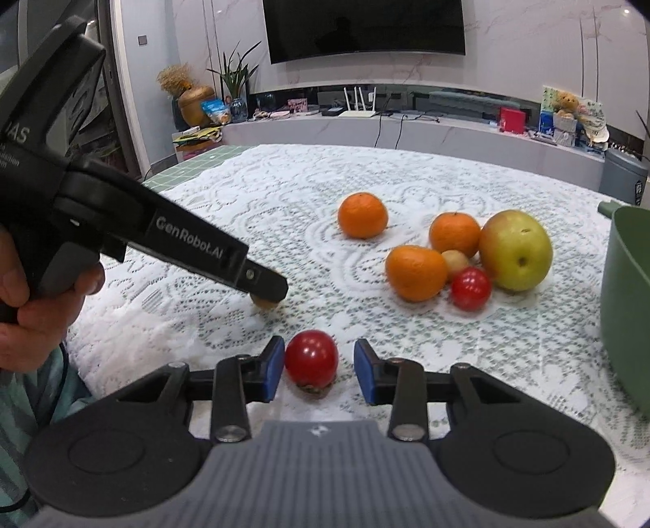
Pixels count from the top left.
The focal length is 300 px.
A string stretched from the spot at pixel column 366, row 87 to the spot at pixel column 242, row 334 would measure 182.4 centimetres.
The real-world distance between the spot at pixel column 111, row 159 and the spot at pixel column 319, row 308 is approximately 311.4 centimetres.
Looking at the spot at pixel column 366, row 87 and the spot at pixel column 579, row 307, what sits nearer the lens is the spot at pixel column 579, row 307.
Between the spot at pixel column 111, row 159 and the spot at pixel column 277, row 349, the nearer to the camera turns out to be the spot at pixel column 277, row 349.
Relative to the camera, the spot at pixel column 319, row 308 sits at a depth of 21.9 centimetres.
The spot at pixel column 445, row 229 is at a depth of 23.3 centimetres.
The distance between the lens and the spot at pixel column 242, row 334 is 20.6 centimetres.
